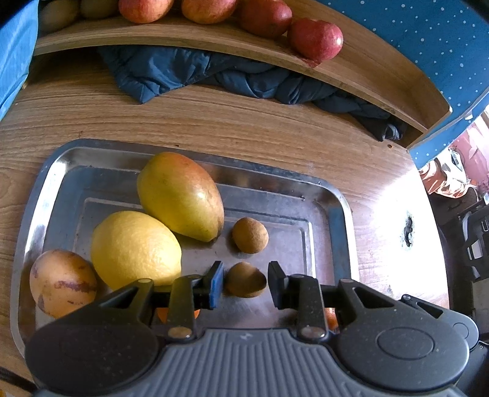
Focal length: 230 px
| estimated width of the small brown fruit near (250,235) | 27 mm |
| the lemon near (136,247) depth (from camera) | 114 mm |
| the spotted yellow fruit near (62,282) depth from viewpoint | 98 mm |
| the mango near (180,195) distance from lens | 138 mm |
